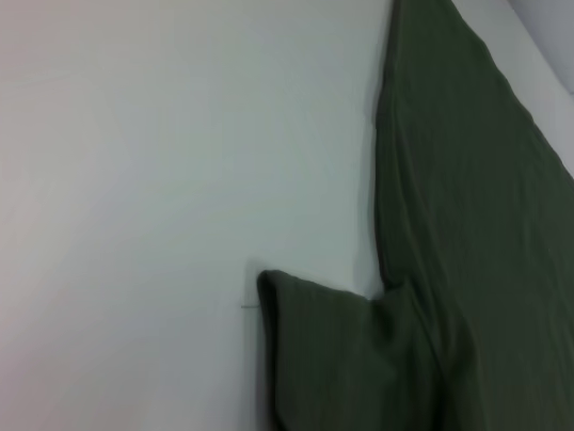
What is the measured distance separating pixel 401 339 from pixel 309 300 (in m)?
0.066

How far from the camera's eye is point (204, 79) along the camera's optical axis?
264 mm

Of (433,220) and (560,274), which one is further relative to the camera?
(560,274)

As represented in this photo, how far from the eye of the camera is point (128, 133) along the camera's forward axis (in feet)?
0.711

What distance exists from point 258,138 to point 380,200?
0.088m

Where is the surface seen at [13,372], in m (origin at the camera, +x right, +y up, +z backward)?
(-0.065, -0.037, -0.152)

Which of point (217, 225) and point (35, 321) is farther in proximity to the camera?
point (217, 225)

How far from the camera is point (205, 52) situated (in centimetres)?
27.3

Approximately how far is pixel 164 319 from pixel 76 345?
0.033 m

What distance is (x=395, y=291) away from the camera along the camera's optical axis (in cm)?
31.1

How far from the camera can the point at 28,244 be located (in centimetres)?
16.9

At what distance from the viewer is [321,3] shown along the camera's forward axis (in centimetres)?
39.2

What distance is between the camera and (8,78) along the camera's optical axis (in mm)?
187

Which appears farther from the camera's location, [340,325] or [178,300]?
[340,325]

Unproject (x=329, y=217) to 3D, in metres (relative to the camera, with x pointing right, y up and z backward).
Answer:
(0.019, -0.001, -0.297)

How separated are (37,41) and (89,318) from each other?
0.089 meters

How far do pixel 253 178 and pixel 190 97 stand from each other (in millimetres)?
40

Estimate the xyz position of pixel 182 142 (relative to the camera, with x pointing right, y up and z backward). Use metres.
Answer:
(-0.038, 0.027, -0.237)

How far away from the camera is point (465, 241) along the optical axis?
16.27 inches

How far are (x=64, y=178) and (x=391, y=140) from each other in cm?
21.9

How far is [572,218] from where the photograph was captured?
0.670 meters

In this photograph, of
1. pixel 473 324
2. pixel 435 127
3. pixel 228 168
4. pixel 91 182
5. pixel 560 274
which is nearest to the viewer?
pixel 91 182

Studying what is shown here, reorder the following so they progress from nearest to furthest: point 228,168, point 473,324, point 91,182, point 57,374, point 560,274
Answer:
point 57,374
point 91,182
point 228,168
point 473,324
point 560,274
